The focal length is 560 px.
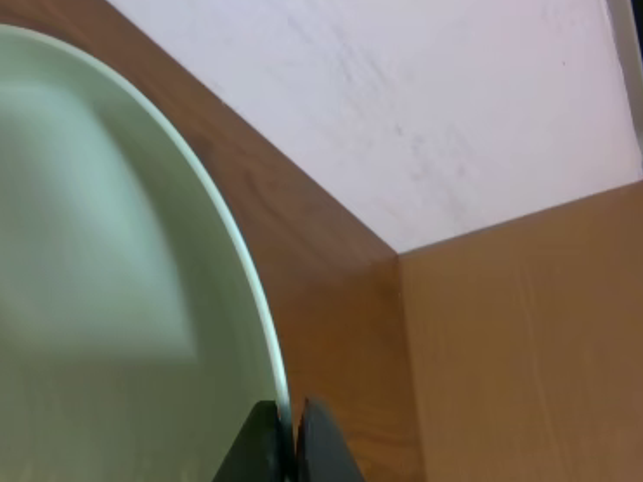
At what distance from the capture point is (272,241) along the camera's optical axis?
598 millimetres

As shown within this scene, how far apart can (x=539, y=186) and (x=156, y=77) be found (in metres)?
0.518

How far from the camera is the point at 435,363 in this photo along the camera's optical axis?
0.805 meters

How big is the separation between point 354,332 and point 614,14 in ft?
1.401

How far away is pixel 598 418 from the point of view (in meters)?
0.677

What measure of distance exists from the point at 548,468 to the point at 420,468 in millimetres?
154

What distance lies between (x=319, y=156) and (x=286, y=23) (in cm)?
20.0

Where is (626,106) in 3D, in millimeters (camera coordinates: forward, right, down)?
(648, 338, -150)

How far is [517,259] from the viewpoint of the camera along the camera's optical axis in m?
0.807

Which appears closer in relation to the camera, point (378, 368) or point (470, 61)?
point (470, 61)

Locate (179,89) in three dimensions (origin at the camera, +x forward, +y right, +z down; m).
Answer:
(0.530, -0.137, -0.145)

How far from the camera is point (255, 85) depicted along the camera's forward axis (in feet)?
1.896

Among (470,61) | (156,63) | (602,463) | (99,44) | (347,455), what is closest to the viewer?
(347,455)

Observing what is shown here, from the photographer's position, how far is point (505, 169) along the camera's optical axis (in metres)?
0.729

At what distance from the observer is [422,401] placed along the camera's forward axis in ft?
2.602

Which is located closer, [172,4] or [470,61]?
[172,4]

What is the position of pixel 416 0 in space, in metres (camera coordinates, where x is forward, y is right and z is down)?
(0.503, 0.083, -0.212)

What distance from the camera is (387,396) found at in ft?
2.376

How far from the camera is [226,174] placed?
0.559 m

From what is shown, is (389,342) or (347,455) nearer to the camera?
(347,455)

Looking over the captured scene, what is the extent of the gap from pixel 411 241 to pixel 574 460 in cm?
36.3

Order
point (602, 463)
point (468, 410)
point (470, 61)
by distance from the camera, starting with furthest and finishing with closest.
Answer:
point (468, 410) → point (602, 463) → point (470, 61)

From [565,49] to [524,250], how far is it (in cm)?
31.4
